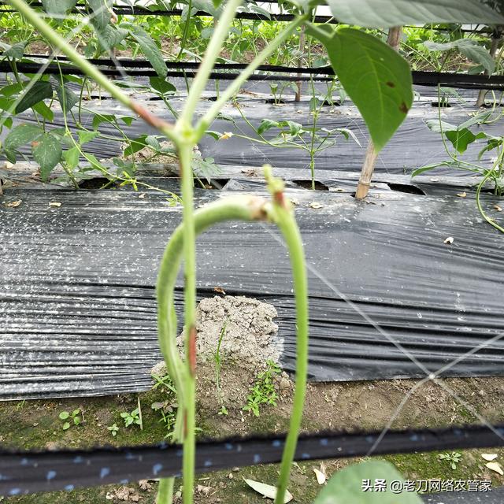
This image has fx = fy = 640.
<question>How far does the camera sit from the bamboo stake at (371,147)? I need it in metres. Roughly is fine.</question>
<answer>Approx. 1.19 m.</answer>
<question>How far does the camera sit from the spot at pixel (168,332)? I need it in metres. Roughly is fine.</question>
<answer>Approx. 0.41 m.</answer>
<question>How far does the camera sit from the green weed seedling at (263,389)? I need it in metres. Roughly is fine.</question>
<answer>Approx. 0.91 m.</answer>
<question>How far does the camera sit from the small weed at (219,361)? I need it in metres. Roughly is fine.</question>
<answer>Approx. 0.91 m.</answer>
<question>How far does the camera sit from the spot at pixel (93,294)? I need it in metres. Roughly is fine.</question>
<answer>Approx. 0.97 m.</answer>
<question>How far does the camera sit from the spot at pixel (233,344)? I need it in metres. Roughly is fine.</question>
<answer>Approx. 0.94 m.</answer>
